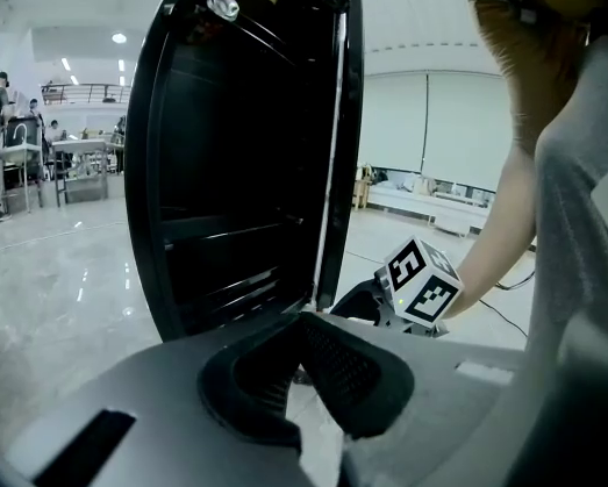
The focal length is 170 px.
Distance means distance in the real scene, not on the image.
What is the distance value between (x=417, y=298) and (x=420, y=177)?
3.043 m

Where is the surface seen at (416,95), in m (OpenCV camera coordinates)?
(1.958, -2.457, 2.082)

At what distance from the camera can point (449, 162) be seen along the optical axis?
2.158 meters

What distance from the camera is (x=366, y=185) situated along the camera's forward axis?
2.720 m

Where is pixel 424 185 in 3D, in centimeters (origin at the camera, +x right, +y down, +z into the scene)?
(190.2, -86.8, 234.9)

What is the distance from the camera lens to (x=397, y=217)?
2.390 meters

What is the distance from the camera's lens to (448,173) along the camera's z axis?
2212 mm

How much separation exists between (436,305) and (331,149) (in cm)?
35.3

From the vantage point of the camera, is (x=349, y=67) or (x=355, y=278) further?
(x=355, y=278)

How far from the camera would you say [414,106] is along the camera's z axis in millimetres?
2180

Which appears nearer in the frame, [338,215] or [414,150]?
[338,215]

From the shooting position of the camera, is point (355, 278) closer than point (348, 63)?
No

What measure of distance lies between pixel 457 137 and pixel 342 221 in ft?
10.634

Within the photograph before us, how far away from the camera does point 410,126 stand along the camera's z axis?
2.339 metres

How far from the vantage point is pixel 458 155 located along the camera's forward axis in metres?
2.043

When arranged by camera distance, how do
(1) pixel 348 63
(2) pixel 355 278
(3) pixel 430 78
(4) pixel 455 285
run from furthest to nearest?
(3) pixel 430 78
(2) pixel 355 278
(1) pixel 348 63
(4) pixel 455 285

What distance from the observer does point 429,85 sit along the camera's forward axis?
1.891 meters

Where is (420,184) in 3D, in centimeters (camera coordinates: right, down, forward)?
(183.9, -89.3, 238.1)

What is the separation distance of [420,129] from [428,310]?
3.400 meters

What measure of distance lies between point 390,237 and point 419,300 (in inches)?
54.40

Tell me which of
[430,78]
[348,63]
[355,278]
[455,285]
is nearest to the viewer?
[455,285]

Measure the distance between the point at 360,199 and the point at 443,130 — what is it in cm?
184.3

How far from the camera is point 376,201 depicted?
288.5 centimetres
